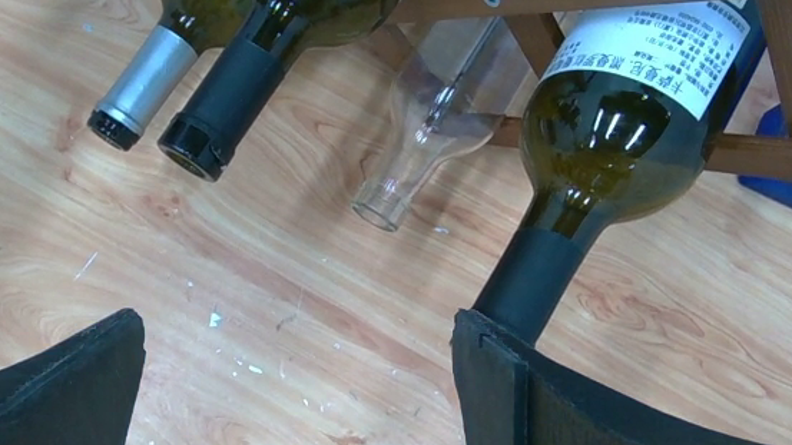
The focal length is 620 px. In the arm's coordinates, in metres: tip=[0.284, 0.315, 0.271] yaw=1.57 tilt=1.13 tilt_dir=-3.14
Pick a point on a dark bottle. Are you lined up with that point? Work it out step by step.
Dark bottle: pixel (592, 152)
Spot straight below the gripper: (317, 381)
Gap right in the picture ≈ 0.110 m
Gap up in the picture ≈ 0.077 m
Picture right, in the arm's axes = (cos(yaw), sin(yaw)) = (cos(1.57), sin(1.57)) = (0.001, 1.000)
Picture up, in the arm's axes = (-sin(yaw), cos(yaw)) = (-1.000, 0.001)
Move = gap right * picture right + gap up * picture up = 0.110 * (0.001, 1.000) + 0.077 * (-1.000, 0.001) = (-0.077, 0.110) m
Goal = tip + move = (0.284, 0.315) + (-0.077, 0.110) = (0.207, 0.425) m
Length of the move = sqrt((-0.077)^2 + 0.110^2) = 0.134 m
Lined up (within 0.02 m)? 0.134 >= 0.02, so no
